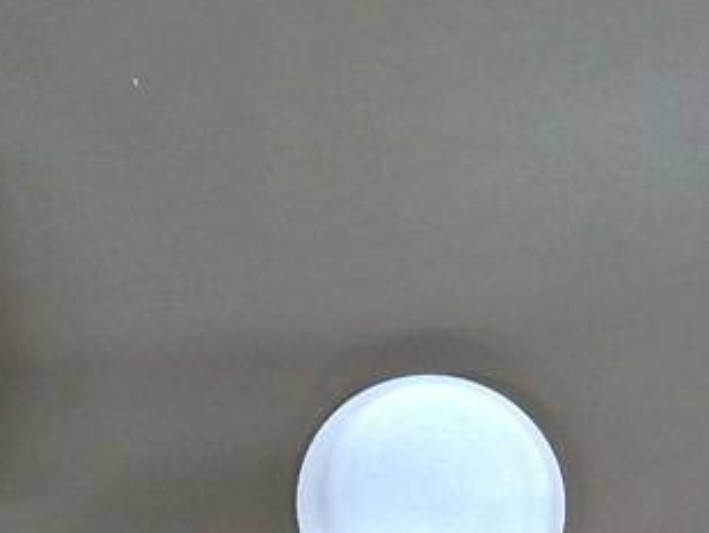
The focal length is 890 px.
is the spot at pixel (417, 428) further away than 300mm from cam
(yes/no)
yes
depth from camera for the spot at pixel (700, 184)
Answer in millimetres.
570mm
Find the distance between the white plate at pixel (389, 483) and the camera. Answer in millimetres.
613mm
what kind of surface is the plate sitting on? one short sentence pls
It's on a plain, smooth grey-brown surface.
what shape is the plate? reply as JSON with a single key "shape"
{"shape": "round"}
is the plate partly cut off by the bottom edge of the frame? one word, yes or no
Yes
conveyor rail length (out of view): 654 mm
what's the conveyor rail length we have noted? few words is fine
654 mm long
